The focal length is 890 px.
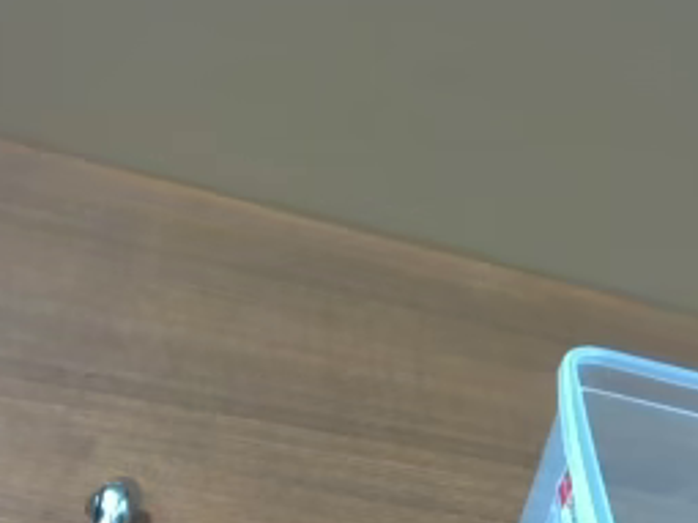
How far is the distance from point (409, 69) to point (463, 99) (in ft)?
0.130

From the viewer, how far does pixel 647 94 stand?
1.851 feet

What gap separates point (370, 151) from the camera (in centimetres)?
59.8

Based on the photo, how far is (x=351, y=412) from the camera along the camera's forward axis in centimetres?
42.8

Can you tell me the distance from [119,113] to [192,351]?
222 mm

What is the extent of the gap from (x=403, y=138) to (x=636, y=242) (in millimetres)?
178

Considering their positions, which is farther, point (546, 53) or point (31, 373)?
point (546, 53)

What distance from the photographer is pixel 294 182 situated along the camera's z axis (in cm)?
61.1

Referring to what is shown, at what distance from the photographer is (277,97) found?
58.7 cm

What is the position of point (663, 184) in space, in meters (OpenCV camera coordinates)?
(0.213, -0.052, 0.590)

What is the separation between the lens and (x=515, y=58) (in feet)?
1.846

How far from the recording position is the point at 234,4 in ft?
1.857

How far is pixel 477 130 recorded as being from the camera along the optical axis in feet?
1.920

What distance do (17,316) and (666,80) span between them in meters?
0.404

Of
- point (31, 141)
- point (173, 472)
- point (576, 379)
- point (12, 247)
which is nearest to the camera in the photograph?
point (576, 379)

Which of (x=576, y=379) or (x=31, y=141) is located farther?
(x=31, y=141)

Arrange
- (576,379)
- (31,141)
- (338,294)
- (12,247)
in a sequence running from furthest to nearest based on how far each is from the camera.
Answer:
1. (31,141)
2. (338,294)
3. (12,247)
4. (576,379)

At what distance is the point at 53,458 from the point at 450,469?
0.561 ft

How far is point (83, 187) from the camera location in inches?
22.57

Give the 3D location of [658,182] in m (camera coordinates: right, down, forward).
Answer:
(0.209, -0.054, 0.589)

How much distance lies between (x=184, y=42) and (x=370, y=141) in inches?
5.11

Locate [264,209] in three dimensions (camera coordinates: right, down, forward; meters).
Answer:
(-0.055, -0.034, 0.610)
